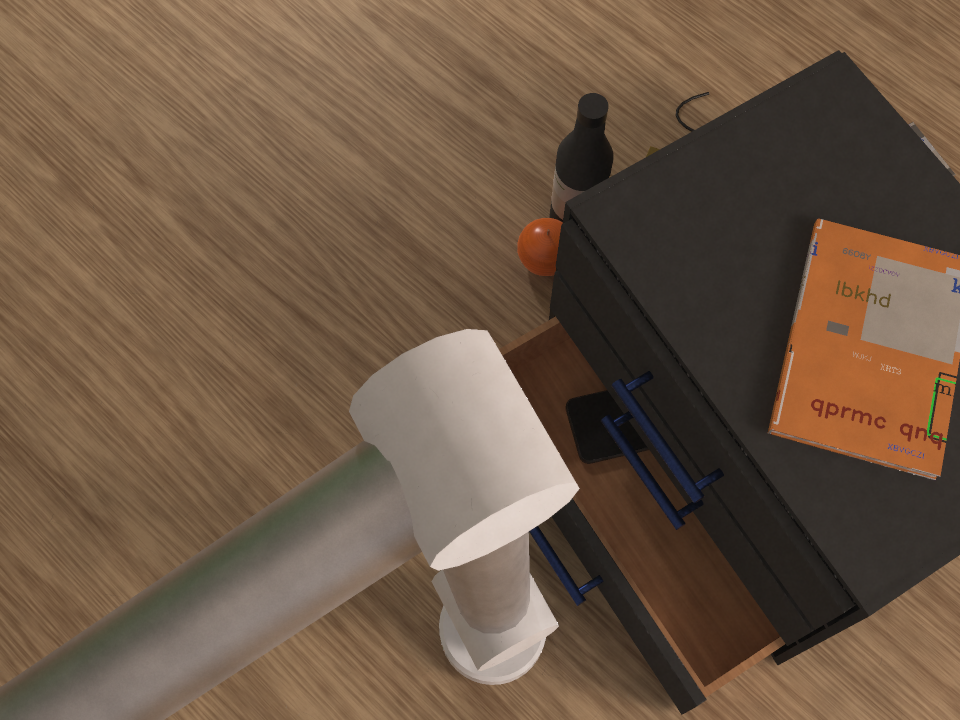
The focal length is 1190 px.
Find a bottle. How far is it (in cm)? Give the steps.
Location: (582, 154)
Endpoints: (557, 154), (612, 161)
Span in pixels = sqrt((612 - 557)^2 + (161 - 154)^2) = 55 px
True span ≈ 5.7 cm
Depth = focal length * true span / span in pixels = 1190 * 5.7 / 55 = 123.3 cm
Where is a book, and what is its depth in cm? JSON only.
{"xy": [872, 350], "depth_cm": 99.0}
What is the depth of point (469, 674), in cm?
116.5
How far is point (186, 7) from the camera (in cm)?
149.3
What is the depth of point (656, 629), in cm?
111.9
